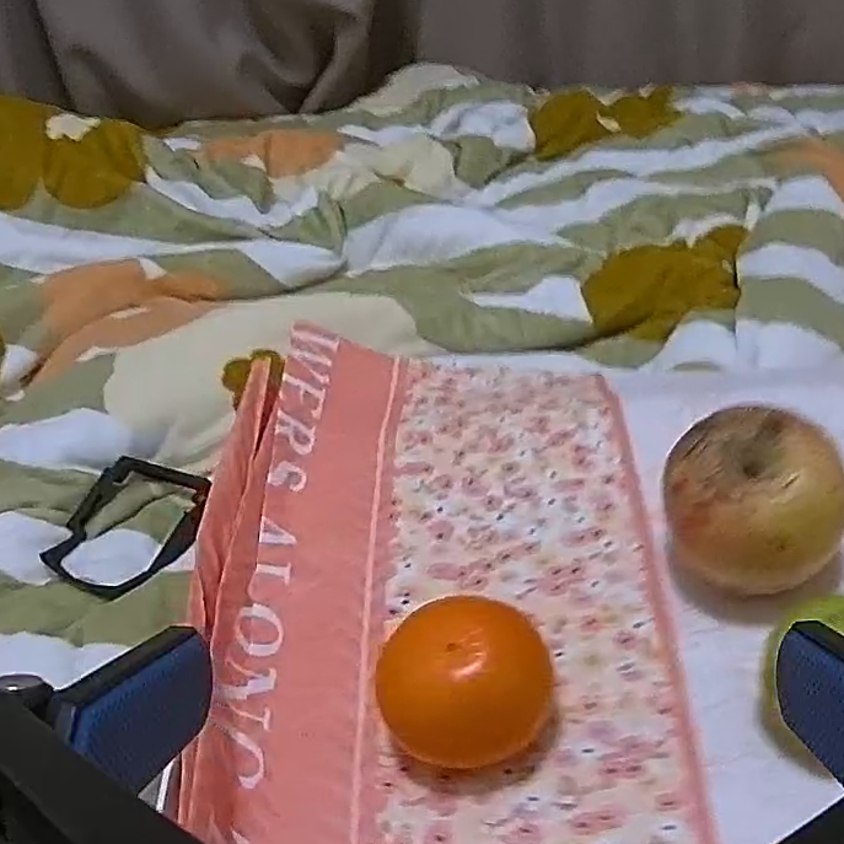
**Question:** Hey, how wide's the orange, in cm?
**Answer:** To grasp the orange, the gripper must open about 5.8 centimetres.

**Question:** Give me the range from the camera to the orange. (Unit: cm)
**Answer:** The orange appears at a camera distance of 27.7 centimetres.

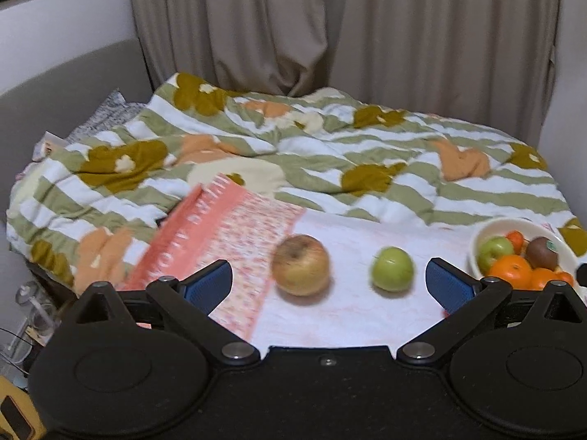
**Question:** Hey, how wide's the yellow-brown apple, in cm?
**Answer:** To grasp the yellow-brown apple, the gripper must open about 6.8 centimetres.

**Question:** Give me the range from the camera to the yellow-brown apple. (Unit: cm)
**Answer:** The yellow-brown apple appears at a camera distance of 33.1 centimetres.

